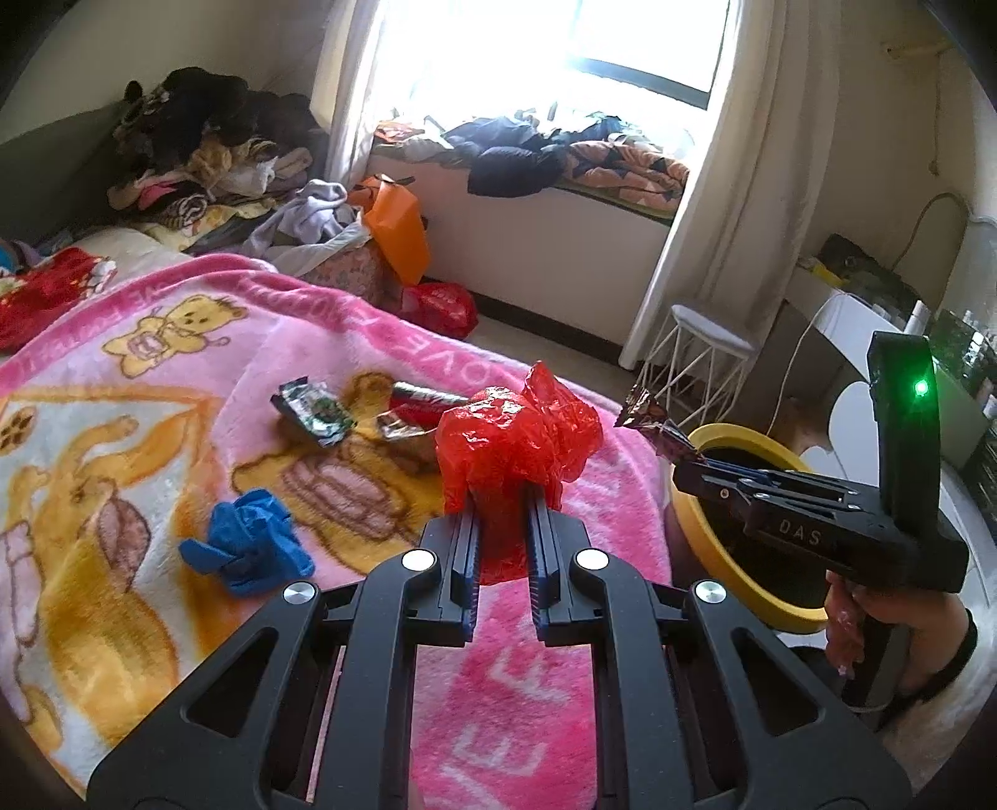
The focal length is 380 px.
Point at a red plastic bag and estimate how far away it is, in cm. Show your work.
Pixel: (441, 308)
Edge pixels: (401, 297), (477, 316)
Span in pixels = sqrt((477 - 401)**2 + (316 - 297)**2) = 78 px
Real span ~ 33.2 cm
Distance = focal length * real span / span in pixels = 380 * 33.2 / 78 = 161.7 cm
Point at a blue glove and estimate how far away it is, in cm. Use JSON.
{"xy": [250, 549], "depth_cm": 17.3}
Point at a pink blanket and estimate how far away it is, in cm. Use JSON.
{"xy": [174, 445], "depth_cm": 23.8}
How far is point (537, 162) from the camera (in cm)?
125.9
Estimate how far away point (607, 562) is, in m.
0.073
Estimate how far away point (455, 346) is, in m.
0.461
